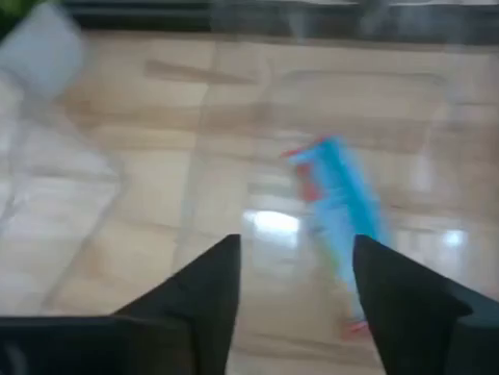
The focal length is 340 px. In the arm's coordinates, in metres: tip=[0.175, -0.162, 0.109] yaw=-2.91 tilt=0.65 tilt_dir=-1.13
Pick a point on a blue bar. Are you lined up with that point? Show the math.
Blue bar: at (341, 225)
Spot straight below the gripper: (309, 268)
Gap right in the image ≈ 0.020 m
Gap up in the image ≈ 0.023 m
Image right, in the arm's axes = (cos(yaw), sin(yaw)) = (cos(-2.91), sin(-2.91)) = (-0.973, -0.230)
Image up, in the arm's axes = (-sin(yaw), cos(yaw)) = (0.230, -0.973)
Move = gap right * image right + gap up * image up = 0.020 * (-0.973, -0.230) + 0.023 * (0.230, -0.973) = (-0.014, -0.027) m
Goal = tip + move = (0.175, -0.162) + (-0.014, -0.027) = (0.161, -0.189) m
Length of the move = sqrt((-0.014)^2 + (-0.027)^2) = 0.030 m
Lined up (within 0.02 m)? 0.030 >= 0.02, so no
